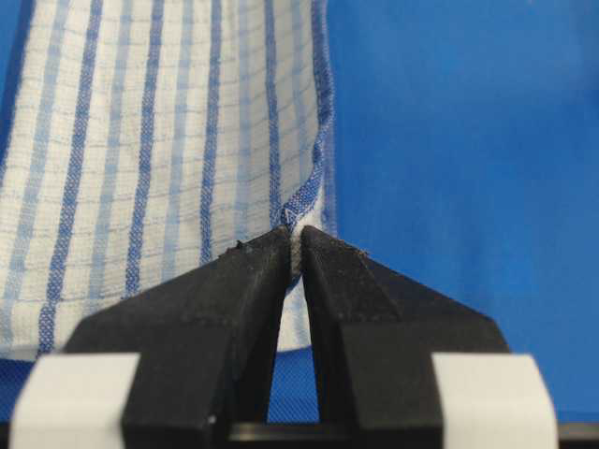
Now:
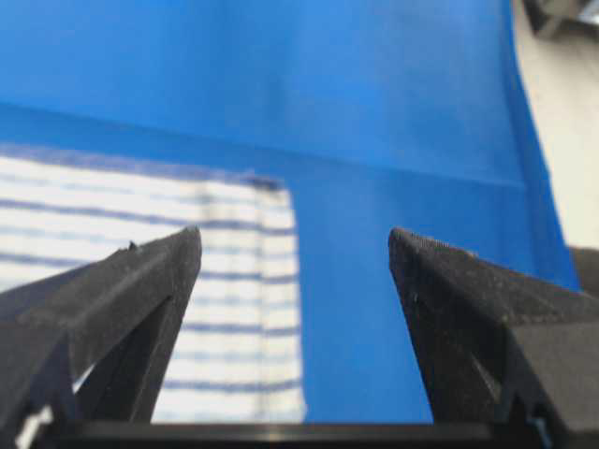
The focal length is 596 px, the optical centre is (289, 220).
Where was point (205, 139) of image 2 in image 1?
out of view
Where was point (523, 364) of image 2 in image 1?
on the gripper
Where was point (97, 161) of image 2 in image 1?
out of view
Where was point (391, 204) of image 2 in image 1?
out of view
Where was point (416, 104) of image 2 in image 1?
out of view
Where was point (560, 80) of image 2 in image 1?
out of view
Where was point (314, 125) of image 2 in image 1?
out of view
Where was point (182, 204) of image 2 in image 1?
out of view
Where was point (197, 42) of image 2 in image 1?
out of view
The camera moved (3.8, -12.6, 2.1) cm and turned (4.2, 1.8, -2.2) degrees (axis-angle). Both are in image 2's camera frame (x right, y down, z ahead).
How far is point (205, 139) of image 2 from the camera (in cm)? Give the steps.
In image 1: out of view, so can't triangulate
Estimated depth ≈ 32.7 cm
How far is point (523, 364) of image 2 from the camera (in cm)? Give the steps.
In image 1: it moves with the camera, so can't triangulate
Estimated depth ≈ 8.7 cm
